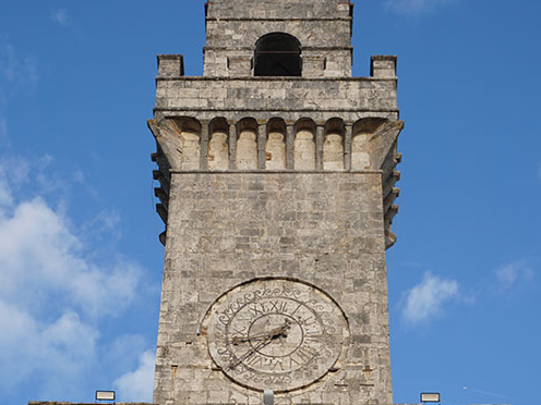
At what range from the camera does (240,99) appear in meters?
36.2

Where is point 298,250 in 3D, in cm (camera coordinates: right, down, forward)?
(71, 124, 3341)

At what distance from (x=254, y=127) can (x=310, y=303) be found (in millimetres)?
5815

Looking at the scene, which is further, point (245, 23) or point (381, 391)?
point (245, 23)

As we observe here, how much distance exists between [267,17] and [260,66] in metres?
2.50

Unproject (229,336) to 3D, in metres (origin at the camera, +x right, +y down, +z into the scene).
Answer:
(-1.00, 3.29, 31.92)

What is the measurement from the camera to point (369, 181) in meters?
34.8

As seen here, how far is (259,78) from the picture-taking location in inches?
1441

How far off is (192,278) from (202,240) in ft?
3.88

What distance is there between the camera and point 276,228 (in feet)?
111

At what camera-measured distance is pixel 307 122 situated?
118 feet

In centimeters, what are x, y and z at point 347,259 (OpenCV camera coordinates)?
(196, 146, 3326)

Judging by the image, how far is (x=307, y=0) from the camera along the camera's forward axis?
39380 millimetres

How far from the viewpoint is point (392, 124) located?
35.6 metres

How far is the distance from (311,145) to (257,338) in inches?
248

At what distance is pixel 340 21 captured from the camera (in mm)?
38696

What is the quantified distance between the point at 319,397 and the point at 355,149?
7776 mm

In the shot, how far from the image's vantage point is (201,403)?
30.8 metres

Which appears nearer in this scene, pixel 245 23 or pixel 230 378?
pixel 230 378

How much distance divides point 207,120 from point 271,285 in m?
5.50
